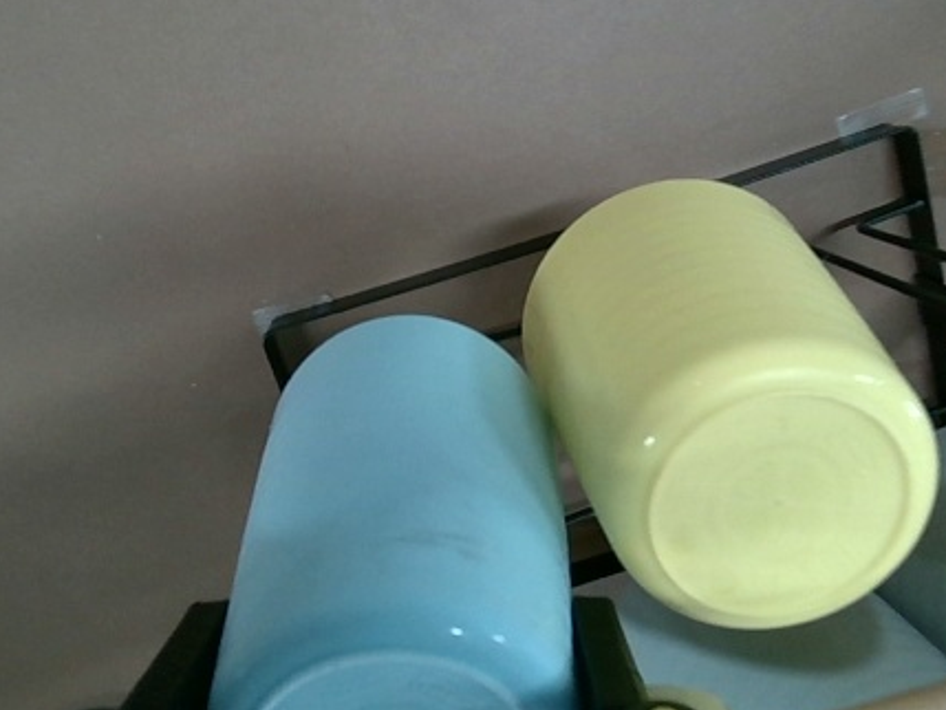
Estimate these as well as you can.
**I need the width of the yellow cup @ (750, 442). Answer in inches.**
2.3in

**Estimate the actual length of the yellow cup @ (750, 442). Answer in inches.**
3.8in

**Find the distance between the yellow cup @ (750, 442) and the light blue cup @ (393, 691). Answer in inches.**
2.7in

